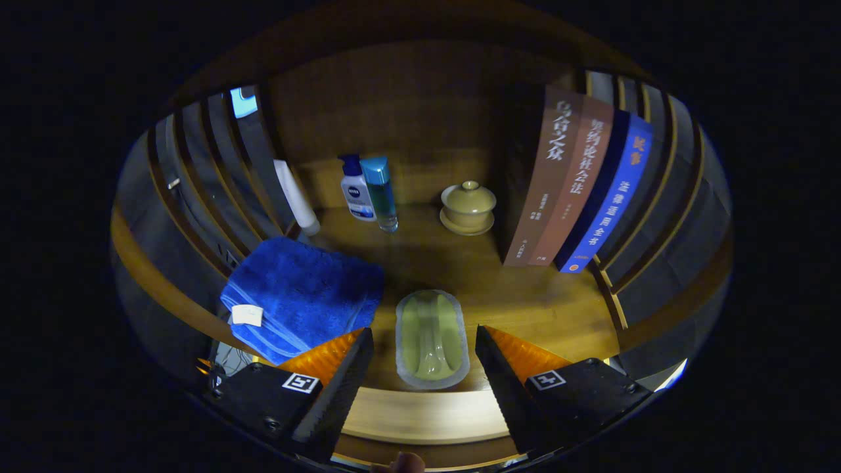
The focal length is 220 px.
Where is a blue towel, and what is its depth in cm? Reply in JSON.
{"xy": [313, 288], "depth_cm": 20.6}
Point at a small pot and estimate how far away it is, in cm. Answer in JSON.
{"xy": [468, 199], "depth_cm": 29.4}
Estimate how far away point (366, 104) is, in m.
0.244
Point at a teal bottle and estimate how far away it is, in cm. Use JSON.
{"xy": [375, 165], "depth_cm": 25.2}
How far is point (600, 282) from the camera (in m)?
0.238
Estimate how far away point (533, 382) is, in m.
0.060
